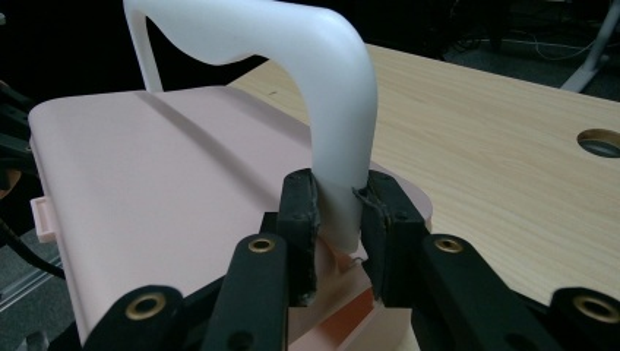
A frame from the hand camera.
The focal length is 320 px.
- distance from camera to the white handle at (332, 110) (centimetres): 8.3
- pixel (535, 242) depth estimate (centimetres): 29.0
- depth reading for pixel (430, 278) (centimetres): 6.4
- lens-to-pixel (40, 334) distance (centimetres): 38.6
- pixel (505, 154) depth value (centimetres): 36.8
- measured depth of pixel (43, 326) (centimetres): 102.9
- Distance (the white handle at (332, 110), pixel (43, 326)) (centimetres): 138.4
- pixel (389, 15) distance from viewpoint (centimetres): 142.9
